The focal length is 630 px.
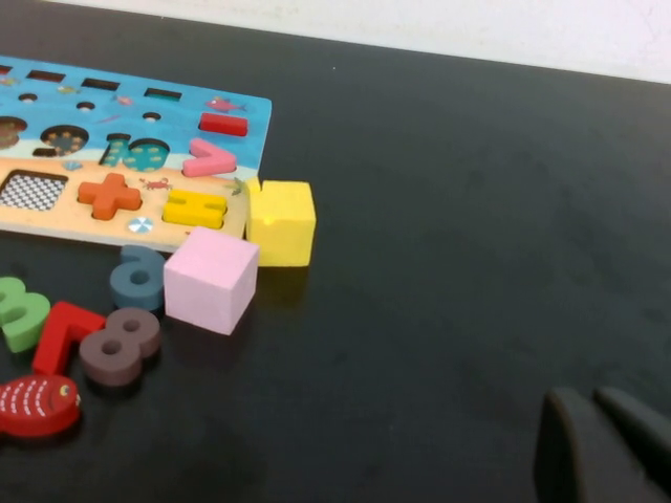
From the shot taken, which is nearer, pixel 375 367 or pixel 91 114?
pixel 375 367

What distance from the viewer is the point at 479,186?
350 mm

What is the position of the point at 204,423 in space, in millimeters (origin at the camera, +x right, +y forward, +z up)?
(-42, 218, -57)

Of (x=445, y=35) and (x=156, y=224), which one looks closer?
(x=156, y=224)

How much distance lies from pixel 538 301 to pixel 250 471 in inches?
6.23

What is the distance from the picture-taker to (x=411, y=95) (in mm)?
406

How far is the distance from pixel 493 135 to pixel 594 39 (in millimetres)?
179

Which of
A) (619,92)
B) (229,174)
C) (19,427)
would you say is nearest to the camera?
(19,427)

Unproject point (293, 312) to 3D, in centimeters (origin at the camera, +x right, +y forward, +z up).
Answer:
(-1.4, 25.9, -2.3)

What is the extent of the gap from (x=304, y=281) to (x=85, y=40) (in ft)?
0.711

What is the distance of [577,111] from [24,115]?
34.3 cm

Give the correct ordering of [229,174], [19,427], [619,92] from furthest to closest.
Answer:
1. [619,92]
2. [229,174]
3. [19,427]

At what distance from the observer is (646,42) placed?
503 millimetres

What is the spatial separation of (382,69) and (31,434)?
31.4 centimetres

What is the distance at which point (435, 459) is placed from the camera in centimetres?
22.7

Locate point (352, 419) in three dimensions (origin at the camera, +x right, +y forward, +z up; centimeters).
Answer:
(0.9, 23.1, -5.9)

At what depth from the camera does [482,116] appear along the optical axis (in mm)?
404

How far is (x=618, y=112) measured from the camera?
448 mm

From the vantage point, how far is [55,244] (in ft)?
0.860

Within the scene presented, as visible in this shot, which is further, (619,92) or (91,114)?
(619,92)

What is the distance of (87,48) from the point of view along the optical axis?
37.0 centimetres

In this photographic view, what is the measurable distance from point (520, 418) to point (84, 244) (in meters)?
0.189

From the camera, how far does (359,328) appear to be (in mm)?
261
